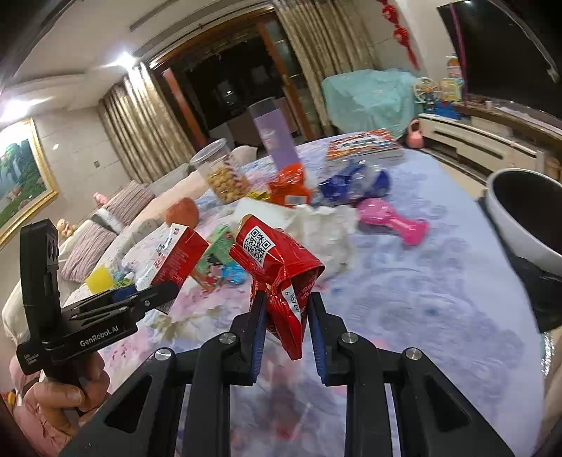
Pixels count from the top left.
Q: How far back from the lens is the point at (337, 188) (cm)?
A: 24.0 centimeters
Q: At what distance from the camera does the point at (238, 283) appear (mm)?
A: 259 millimeters
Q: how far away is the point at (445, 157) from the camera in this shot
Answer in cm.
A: 122.4 centimeters
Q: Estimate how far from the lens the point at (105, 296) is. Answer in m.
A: 0.159 meters
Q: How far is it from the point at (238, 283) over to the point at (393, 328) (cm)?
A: 18.3 centimeters
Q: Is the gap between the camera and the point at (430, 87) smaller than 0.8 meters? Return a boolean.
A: False
